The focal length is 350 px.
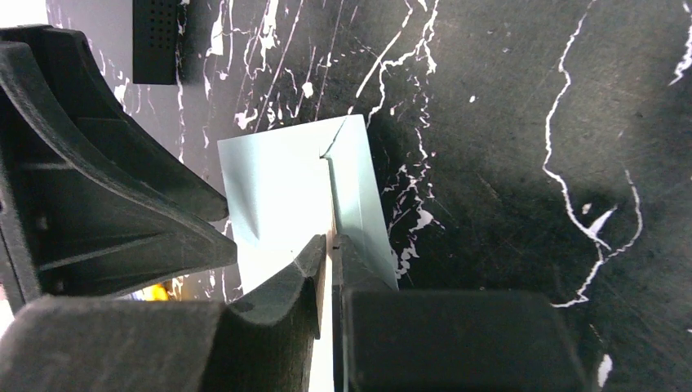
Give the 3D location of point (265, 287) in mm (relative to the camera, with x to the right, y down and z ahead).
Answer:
(-20, 22, 88)

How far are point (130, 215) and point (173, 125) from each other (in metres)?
0.128

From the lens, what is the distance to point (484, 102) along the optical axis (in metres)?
0.106

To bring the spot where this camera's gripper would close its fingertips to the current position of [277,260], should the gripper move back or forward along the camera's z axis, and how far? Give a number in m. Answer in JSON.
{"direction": "forward", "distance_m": 0.045}

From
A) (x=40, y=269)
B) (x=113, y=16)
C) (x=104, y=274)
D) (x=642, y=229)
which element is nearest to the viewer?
(x=642, y=229)

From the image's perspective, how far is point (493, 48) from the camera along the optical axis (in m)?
0.101

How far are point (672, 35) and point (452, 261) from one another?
0.082m

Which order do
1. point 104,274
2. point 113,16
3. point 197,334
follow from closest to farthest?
point 197,334 → point 104,274 → point 113,16

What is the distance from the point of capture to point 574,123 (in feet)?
0.300

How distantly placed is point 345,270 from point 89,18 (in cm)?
29.7

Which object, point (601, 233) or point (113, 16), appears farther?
point (113, 16)

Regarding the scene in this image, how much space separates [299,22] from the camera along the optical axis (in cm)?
15.2

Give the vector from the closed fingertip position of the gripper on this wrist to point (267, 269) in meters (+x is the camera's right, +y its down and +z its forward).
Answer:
(-0.038, 0.022, 0.054)

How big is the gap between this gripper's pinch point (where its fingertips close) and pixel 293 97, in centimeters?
6.8

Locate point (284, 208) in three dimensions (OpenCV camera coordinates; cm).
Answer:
(-3.1, 0.5, 17.9)

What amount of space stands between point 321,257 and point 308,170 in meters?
0.046

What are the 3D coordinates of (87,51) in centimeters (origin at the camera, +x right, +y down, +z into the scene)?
(-12.5, -7.1, 16.9)

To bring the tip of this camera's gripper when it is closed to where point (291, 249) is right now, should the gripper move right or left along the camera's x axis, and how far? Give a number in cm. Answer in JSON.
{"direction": "left", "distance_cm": 2.0}

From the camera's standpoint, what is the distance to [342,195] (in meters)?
0.150

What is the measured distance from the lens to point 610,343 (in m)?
0.095

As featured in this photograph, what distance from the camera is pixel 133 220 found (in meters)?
0.151

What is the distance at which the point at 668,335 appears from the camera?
8.7 cm

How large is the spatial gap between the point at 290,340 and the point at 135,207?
0.110 m

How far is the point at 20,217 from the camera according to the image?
0.121 m

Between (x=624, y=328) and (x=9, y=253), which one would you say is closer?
(x=624, y=328)

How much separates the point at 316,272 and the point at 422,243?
4.2 centimetres

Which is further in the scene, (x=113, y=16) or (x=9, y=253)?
(x=113, y=16)
